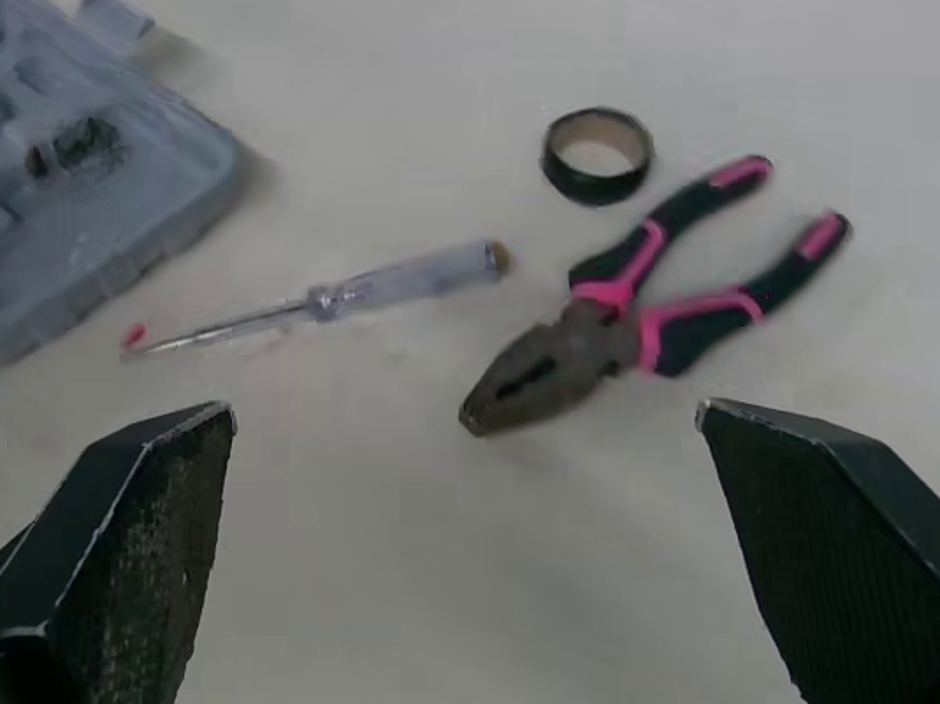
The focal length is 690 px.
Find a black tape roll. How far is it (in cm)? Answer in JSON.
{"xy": [605, 127], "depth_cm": 28.3}
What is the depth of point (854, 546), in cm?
6.7
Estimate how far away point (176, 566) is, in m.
0.08
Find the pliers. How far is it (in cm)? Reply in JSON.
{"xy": [554, 364], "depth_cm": 20.8}
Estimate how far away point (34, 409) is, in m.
0.22
